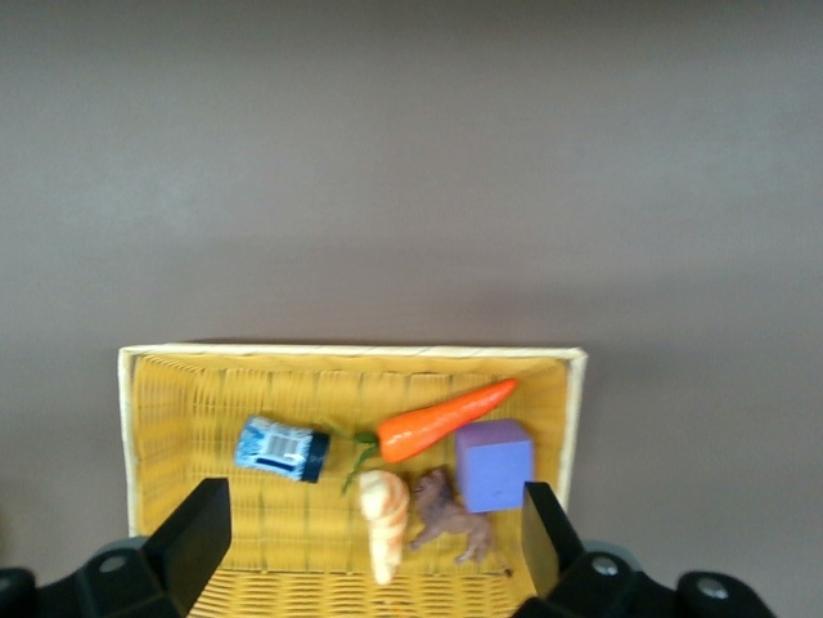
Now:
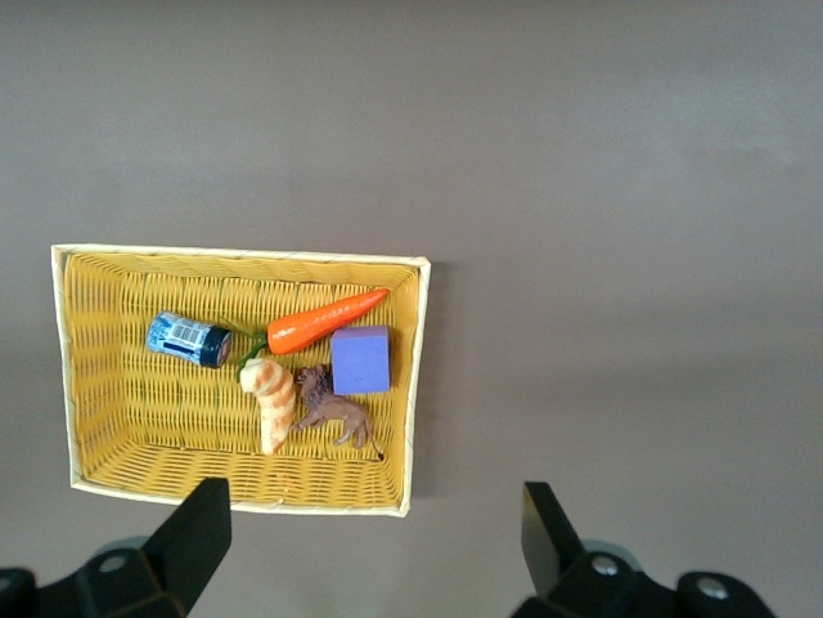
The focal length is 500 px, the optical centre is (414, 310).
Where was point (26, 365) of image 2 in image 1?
[69, 481]
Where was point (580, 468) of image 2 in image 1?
[725, 568]
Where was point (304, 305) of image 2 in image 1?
[415, 400]
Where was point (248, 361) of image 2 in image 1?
[363, 476]
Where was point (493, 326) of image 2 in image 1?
[631, 414]
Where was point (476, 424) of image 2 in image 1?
[610, 524]
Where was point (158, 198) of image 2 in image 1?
[239, 277]
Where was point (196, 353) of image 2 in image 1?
[297, 469]
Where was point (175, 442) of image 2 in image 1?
[255, 564]
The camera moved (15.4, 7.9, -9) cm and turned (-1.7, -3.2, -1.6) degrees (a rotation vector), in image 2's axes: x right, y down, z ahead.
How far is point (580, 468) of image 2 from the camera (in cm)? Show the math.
In image 1: (725, 568)
Lens distortion: small
Corrected for the turn = (725, 568) rotated by (1.7, 3.2, 1.6) degrees = (753, 568)
Shift in x = 753 − 580 = 173 px
Pixels from centre = 753 − 414 = 339 px
Depth = (focal length × move right − pixels from centre × move ahead) ÷ shift = (500 × 15.4 − 339 × (-9)) ÷ 173 = (7700 − (-3051)) ÷ 173 = 10751 ÷ 173 = 62.1 cm
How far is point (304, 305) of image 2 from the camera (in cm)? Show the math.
In image 1: (415, 400)
Lens distortion: small
Corrected for the turn = (415, 400) rotated by (1.7, 3.2, 1.6) degrees = (441, 385)
Shift in x = 441 − 304 = 137 px
Pixels from centre = 441 − 414 = 27 px
Depth = (focal length × move right − pixels from centre × move ahead) ÷ shift = (500 × 15.4 − 27 × (-9)) ÷ 137 = (7700 − (-243)) ÷ 137 = 7943 ÷ 137 = 58.0 cm
